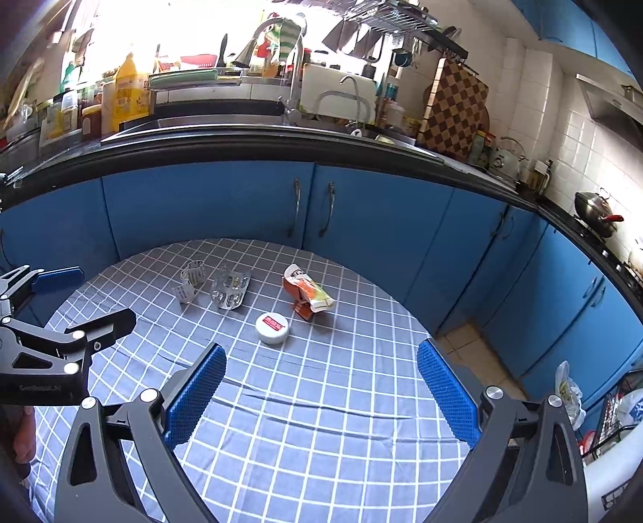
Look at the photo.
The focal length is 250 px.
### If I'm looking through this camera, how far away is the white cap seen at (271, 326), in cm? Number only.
27.5

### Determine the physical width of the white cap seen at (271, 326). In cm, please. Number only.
3.8

